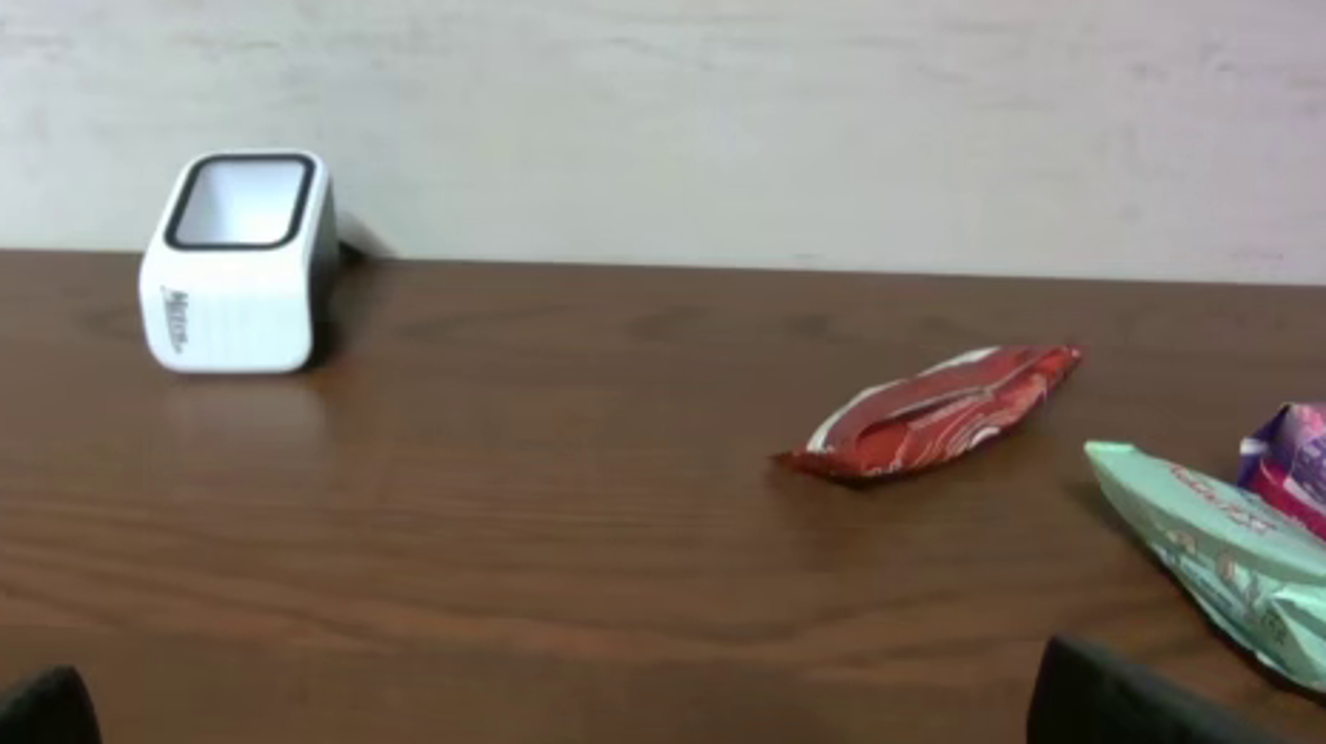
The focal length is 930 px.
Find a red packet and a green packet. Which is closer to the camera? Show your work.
Red packet: at (916, 420), depth ≈ 40.3 cm
Green packet: at (1324, 620), depth ≈ 27.0 cm
Compare the depths: 27.0 < 40.3
Closer to the camera: green packet
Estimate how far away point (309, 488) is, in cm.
40.5
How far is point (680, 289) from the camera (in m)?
0.578
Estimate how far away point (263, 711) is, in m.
0.302
